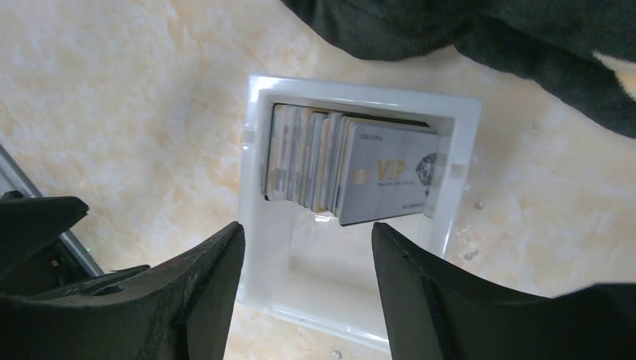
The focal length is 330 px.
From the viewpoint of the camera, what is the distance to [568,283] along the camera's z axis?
22.0cm

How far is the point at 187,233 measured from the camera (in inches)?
12.14

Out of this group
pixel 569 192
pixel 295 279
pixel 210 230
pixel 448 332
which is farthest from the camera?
pixel 210 230

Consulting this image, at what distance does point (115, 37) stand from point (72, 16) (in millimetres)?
54

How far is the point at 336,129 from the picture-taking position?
6.72 inches

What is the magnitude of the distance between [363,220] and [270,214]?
6.4 centimetres

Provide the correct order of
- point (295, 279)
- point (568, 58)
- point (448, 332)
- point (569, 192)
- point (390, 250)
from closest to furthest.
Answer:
point (448, 332) < point (390, 250) < point (568, 58) < point (569, 192) < point (295, 279)

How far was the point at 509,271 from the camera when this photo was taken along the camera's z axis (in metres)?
0.23

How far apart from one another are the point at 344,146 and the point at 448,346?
0.12 meters

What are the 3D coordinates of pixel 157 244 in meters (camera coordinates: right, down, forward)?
(-0.160, 0.063, 0.322)

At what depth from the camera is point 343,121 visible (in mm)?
169

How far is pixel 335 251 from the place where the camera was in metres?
0.27

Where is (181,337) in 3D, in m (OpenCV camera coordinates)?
(-0.033, 0.038, 0.078)

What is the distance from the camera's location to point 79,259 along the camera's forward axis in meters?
0.36

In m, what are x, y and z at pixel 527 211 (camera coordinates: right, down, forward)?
(0.143, 0.020, 0.220)

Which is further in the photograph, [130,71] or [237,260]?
[130,71]

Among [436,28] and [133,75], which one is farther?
[133,75]

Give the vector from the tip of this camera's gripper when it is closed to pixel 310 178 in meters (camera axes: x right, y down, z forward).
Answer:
(0.000, -0.023, 0.031)

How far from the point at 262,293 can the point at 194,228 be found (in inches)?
4.32

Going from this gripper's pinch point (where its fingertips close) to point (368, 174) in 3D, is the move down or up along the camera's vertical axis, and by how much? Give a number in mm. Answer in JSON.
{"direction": "up", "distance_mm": 25}

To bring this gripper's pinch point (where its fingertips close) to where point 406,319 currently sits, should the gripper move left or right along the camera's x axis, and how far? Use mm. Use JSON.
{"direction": "right", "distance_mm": 30}

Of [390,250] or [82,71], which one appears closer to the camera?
[390,250]

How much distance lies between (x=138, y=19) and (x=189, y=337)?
0.30m

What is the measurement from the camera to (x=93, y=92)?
0.31 meters

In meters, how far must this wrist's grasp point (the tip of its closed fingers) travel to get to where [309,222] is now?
0.12

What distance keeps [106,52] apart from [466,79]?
12.21 inches

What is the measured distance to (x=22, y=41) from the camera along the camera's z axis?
1.064 ft
